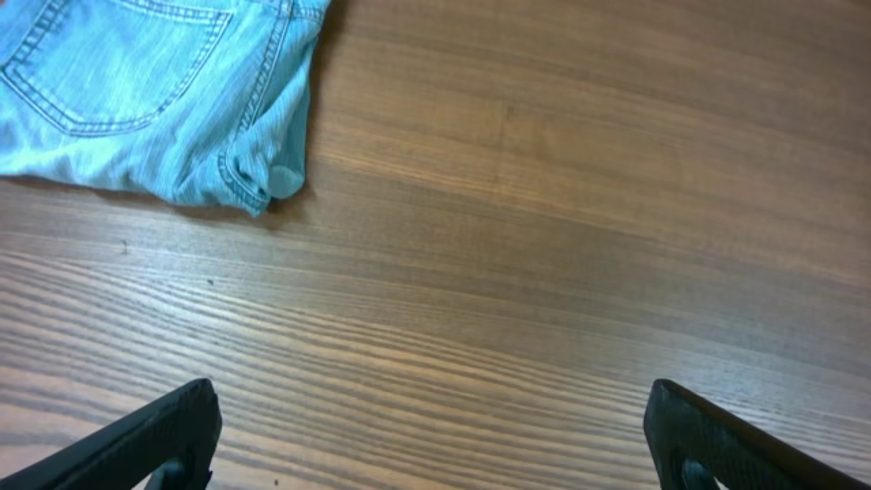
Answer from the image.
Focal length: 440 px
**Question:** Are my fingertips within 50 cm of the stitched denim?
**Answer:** Yes

